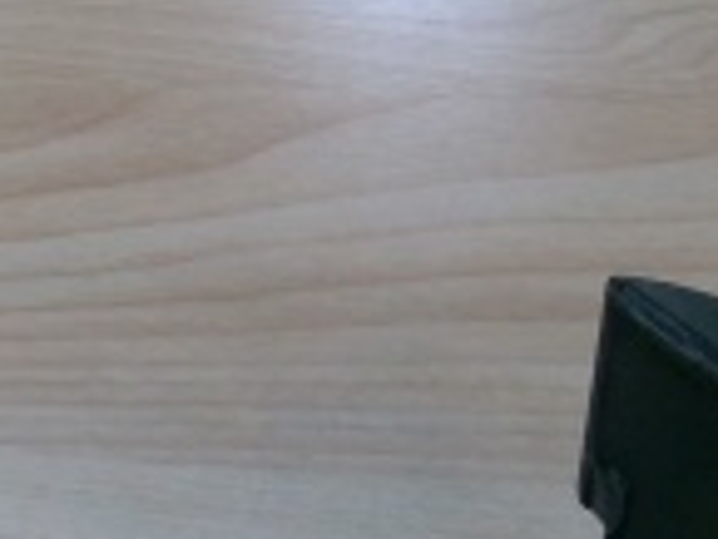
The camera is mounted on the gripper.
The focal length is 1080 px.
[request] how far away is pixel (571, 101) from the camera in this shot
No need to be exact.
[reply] 22 cm
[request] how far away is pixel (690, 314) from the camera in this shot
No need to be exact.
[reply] 9 cm
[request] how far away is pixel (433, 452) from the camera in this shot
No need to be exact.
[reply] 17 cm
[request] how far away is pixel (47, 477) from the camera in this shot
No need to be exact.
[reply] 17 cm
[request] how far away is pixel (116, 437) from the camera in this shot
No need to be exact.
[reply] 17 cm
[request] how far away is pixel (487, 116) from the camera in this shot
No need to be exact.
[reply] 22 cm
